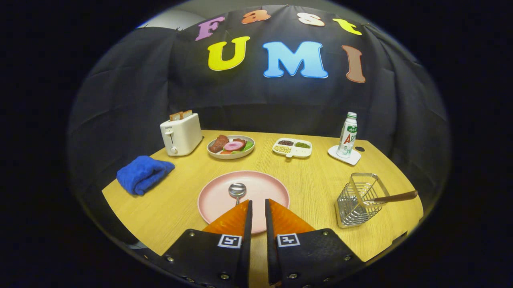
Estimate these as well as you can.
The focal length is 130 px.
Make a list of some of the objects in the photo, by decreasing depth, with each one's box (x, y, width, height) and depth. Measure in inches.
1. colorful letter: [263, 41, 65, 37], 21.6 in
2. bowl of food: [207, 135, 48, 25], 21.5 in
3. white divided food tray: [272, 138, 40, 20], 20.6 in
4. white toaster: [160, 113, 43, 43], 18.9 in
5. white coaster: [328, 145, 33, 20], 18.2 in
6. white green bottle: [337, 112, 20, 46], 17.0 in
7. metal spoon: [229, 183, 17, 23], 12.4 in
8. pink plate: [198, 171, 92, 63], 11.5 in

